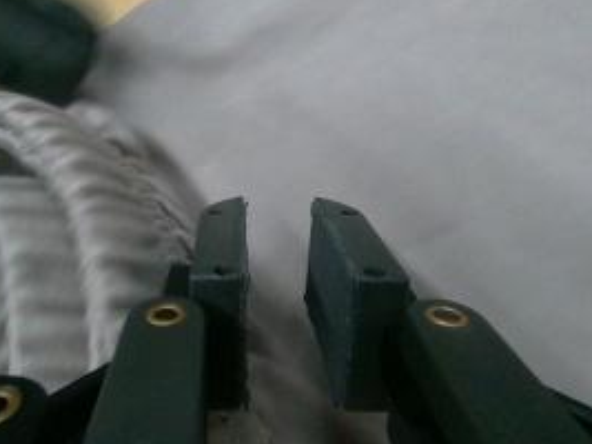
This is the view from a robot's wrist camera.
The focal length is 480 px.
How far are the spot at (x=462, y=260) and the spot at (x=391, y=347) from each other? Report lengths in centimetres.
7.5 centimetres
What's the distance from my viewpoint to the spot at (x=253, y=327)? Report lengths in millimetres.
128 millimetres
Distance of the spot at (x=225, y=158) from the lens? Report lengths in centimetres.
17.4 centimetres
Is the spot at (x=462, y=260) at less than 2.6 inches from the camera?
No
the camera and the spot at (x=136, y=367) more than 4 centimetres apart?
Yes
